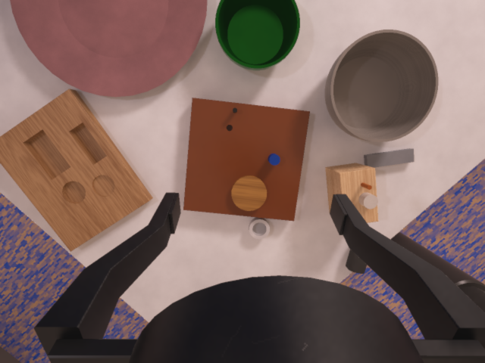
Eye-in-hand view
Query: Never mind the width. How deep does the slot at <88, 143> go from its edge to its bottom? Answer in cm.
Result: 1.2 centimetres
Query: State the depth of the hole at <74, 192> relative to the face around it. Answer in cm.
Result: 0.8 centimetres
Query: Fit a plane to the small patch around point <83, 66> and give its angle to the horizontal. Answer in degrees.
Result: 15 deg
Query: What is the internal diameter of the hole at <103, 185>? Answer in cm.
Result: 3.1 centimetres
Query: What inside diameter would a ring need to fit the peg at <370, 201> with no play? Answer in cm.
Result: 1.8 centimetres
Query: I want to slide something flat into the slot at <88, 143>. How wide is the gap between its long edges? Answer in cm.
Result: 2.3 centimetres
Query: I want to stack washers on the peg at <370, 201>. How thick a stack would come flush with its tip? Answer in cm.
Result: 1.5 centimetres
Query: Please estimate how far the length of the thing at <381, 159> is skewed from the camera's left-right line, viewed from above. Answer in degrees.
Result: 8 deg
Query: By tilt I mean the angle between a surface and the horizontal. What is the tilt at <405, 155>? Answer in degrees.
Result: 0 deg
